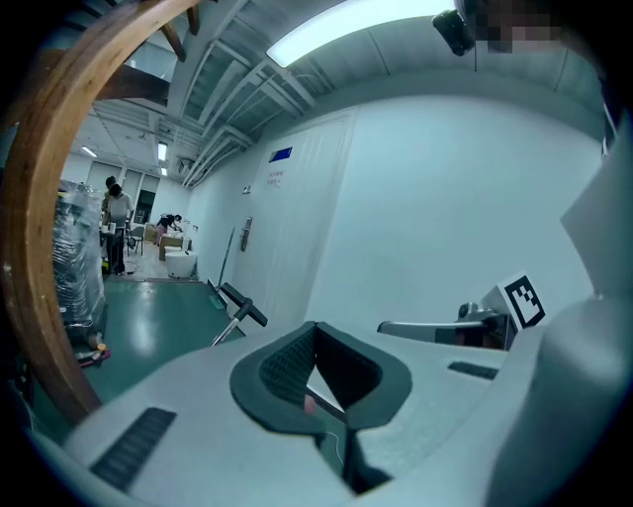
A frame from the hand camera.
[request] does the camera sit more than 0.92 metres from the spot at (222, 219)
(Y/N)
[reply] Y
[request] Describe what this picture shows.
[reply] A fisheye view from a gripper shows a workshop-like room with a green floor, white walls, a white door, a curved wooden piece on the left and people in the background.
[request] How far does the small blue sign at (280, 154) lie from the point of view of this shot? No need to be exact.
[reply] 1.3 metres
[request] The spot at (214, 156) closer than 1 metre to the lens? (Y/N)
[reply] N
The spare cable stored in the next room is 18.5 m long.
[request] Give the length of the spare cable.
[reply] 18.5 m
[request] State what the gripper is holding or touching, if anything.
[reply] The gripper doesn't appear to be holding anything.
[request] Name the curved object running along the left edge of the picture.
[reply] A curved brown wooden piece
